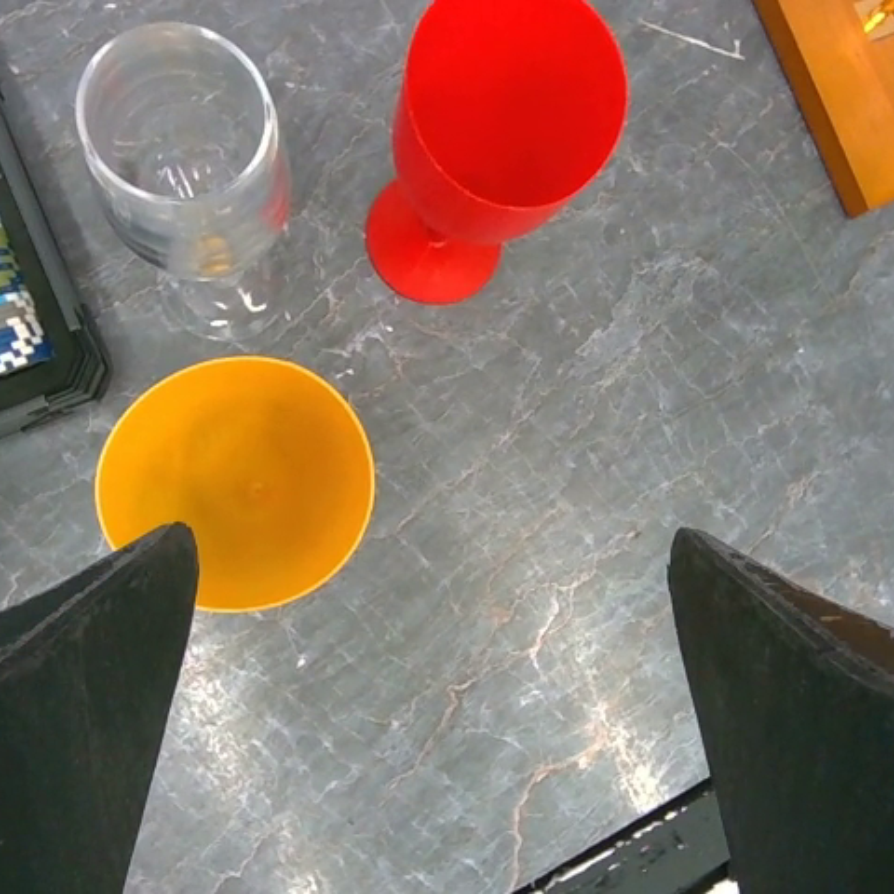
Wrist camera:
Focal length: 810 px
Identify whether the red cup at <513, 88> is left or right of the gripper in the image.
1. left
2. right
2
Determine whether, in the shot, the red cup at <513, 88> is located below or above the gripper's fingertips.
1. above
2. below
1
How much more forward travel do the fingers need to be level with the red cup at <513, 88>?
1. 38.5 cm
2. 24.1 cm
2
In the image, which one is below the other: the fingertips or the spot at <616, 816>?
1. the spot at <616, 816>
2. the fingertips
1
